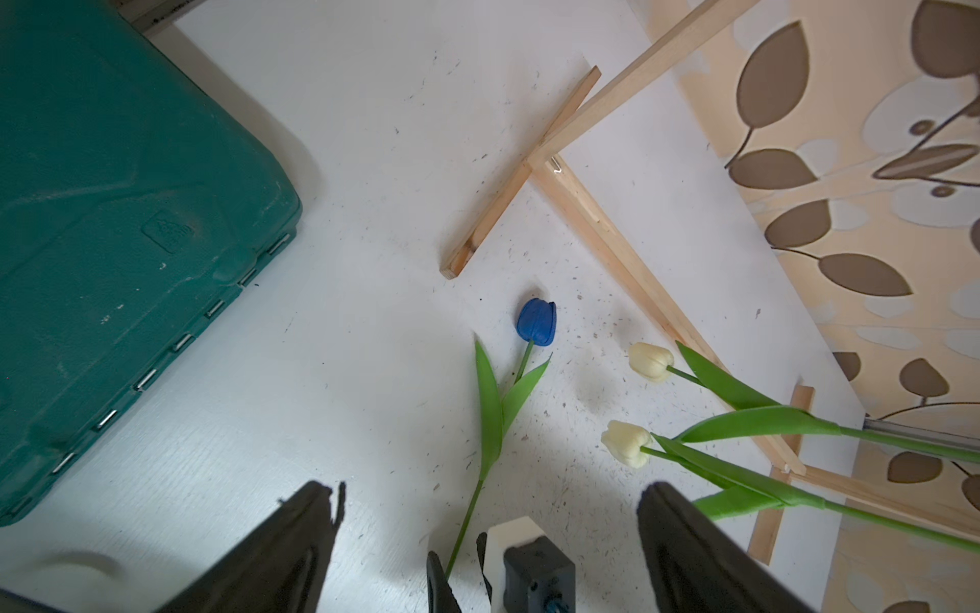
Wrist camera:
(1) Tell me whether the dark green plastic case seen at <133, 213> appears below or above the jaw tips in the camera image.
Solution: above
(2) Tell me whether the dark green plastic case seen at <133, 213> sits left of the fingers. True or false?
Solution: true
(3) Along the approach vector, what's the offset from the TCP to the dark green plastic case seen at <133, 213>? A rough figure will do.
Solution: approximately 12 centimeters
